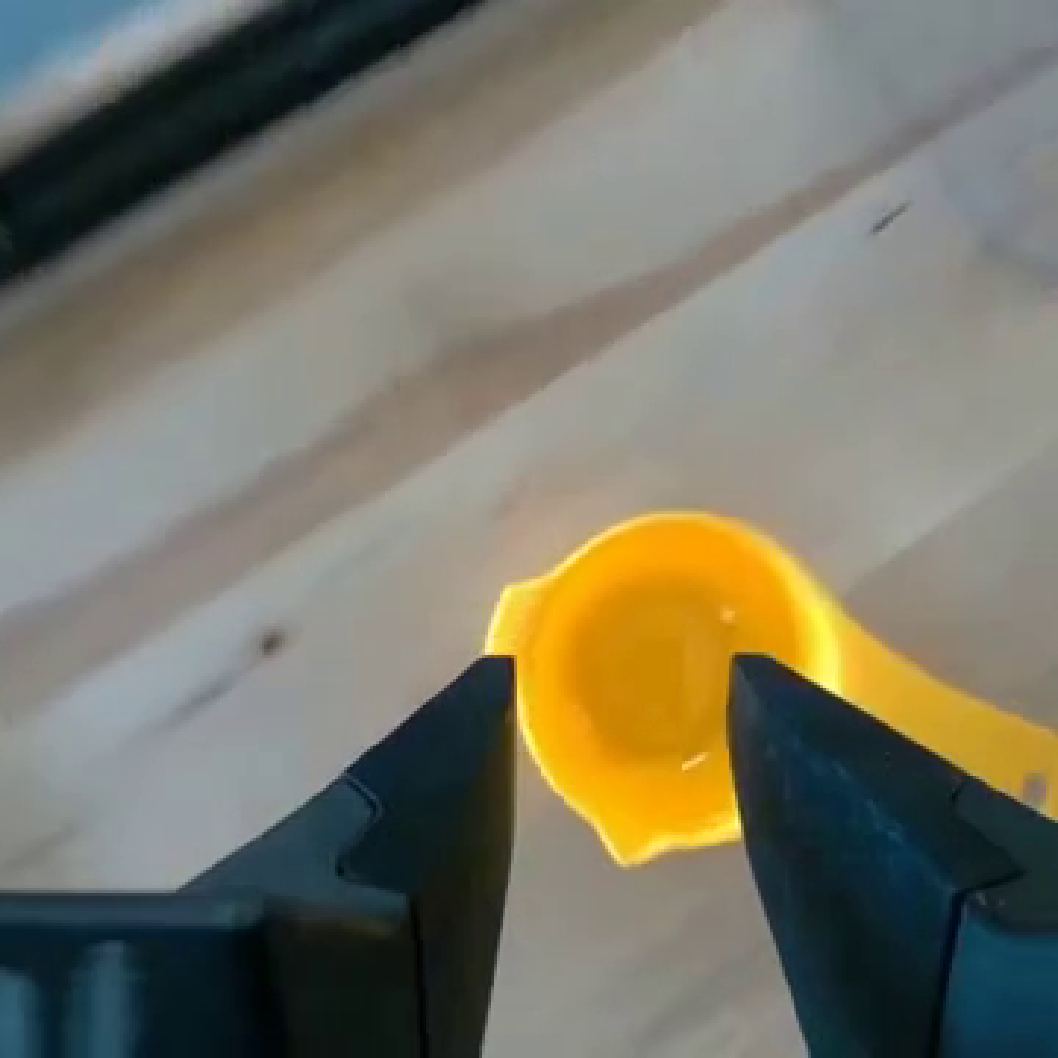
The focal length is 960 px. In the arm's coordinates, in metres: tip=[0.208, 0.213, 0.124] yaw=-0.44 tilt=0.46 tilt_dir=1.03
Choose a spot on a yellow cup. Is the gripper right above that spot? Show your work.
Yellow cup: at (668, 706)
Where the gripper would land: (568, 675)
Error right in the image: about 0.027 m
Error up in the image: about -0.008 m
Image right, in the arm's axes = (cos(yaw), sin(yaw)) = (cos(-0.44), sin(-0.44)) = (0.905, -0.426)
Image up, in the arm's axes = (-sin(yaw), cos(yaw)) = (0.426, 0.905)
Move = error right * image right + error up * image up = 0.027 * (0.905, -0.426) + (-0.008) * (0.426, 0.905) = (0.021, -0.019) m
Goal = tip + move = (0.208, 0.213) + (0.021, -0.019) = (0.229, 0.194) m
Length of the move = sqrt(0.021^2 + (-0.019)^2) = 0.028 m
Lined up (within 0.02 m)? 0.028 >= 0.02, so no
